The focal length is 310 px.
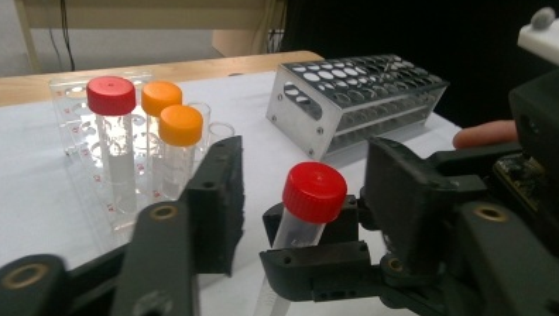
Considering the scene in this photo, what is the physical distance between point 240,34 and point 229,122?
180.5 cm

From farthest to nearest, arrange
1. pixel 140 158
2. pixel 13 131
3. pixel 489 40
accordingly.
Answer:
pixel 489 40 → pixel 13 131 → pixel 140 158

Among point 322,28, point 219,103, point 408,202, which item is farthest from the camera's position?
point 322,28

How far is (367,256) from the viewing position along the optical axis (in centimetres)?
10.6

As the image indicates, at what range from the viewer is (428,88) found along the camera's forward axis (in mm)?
409

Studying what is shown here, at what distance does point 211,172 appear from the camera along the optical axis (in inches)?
3.25

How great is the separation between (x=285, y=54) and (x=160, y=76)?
0.952ft

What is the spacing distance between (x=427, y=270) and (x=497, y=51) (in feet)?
3.37

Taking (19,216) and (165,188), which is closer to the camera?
(165,188)

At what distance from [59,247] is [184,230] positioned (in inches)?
7.75

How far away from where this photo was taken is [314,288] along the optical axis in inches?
4.32

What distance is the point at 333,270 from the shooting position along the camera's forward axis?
10.7 cm

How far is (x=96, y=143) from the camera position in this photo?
191 mm

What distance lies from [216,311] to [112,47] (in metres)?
2.19

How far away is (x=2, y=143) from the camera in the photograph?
0.852ft

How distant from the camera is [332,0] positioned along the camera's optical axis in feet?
4.29

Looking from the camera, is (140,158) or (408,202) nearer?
(408,202)

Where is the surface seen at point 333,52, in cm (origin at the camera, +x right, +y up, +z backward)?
(24.3, 47.2, -137.3)

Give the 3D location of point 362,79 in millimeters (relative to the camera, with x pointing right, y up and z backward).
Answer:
(100, 95, -371)

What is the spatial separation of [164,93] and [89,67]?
74.38 inches

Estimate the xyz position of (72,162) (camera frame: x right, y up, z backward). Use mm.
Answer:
(-182, -4, -262)

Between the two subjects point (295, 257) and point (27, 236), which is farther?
point (27, 236)

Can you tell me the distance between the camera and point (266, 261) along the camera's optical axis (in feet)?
0.37
